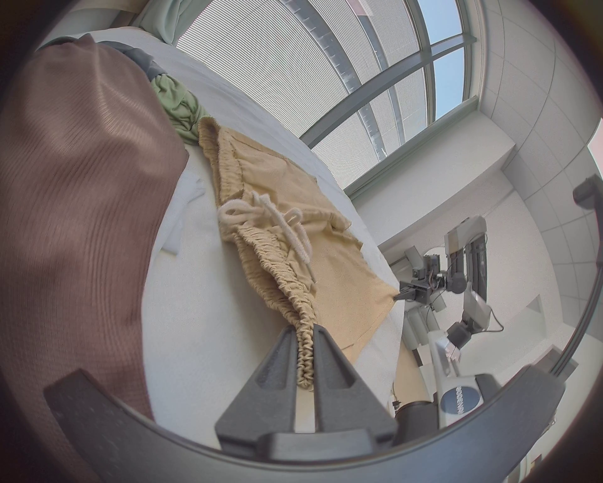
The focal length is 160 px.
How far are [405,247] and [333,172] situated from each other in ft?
5.487

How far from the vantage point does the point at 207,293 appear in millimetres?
102

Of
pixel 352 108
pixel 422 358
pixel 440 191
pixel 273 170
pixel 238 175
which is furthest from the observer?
pixel 422 358

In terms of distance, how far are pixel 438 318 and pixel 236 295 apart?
2.826 m

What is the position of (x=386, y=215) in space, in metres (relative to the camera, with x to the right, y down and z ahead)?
(1.128, -0.348, 1.997)

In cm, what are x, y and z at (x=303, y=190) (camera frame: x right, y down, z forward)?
(0.7, -12.0, 37.4)

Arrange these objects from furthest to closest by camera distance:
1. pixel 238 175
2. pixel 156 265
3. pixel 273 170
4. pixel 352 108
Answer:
pixel 352 108 → pixel 273 170 → pixel 238 175 → pixel 156 265

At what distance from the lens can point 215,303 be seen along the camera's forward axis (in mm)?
103

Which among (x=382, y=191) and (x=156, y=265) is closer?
(x=156, y=265)

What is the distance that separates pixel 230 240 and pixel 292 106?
56.95 inches

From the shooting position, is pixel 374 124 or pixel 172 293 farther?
pixel 374 124

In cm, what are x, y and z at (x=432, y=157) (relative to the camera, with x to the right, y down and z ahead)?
(173.8, -111.0, 163.1)

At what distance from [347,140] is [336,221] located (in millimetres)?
1590

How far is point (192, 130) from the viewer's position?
159mm

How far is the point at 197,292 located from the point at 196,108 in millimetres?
229

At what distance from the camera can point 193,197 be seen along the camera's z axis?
0.423 feet

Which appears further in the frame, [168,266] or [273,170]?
[273,170]

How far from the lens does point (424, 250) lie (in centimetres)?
222.9

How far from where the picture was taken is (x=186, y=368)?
0.210 feet

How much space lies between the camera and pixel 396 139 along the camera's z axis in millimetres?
1676

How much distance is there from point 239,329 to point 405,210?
2291mm

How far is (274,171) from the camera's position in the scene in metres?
0.235

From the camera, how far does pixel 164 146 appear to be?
0.099 meters
